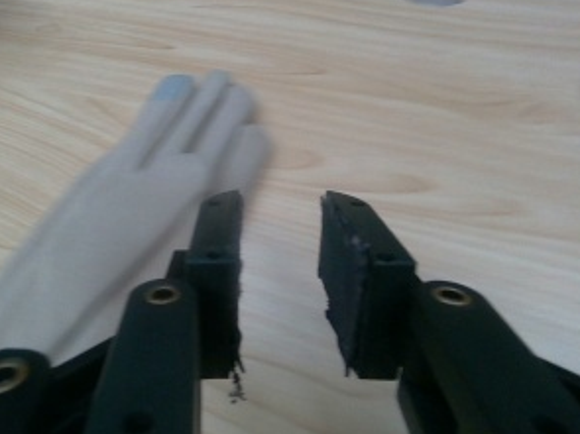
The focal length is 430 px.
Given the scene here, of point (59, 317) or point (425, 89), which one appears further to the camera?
point (425, 89)

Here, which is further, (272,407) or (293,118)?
(293,118)

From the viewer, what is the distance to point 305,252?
0.178 m

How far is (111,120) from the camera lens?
0.226 m

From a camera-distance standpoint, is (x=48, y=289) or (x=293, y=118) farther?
(x=293, y=118)

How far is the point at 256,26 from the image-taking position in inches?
10.61

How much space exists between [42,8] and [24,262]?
0.736 ft

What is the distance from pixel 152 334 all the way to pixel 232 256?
0.022m

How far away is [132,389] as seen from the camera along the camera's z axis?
53 millimetres

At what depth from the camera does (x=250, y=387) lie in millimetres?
149

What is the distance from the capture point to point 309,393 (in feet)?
0.485

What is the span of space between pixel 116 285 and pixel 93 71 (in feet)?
0.521

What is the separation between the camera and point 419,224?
0.605 ft

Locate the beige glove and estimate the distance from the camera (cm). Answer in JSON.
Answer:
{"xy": [116, 220], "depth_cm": 16.3}

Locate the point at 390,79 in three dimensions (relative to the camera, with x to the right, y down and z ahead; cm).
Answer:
(5.3, -7.4, 23.6)

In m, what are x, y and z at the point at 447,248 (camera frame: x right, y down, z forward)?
(0.062, 0.012, 0.178)

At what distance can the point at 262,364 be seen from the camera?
153 mm

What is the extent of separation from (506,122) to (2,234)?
245 mm
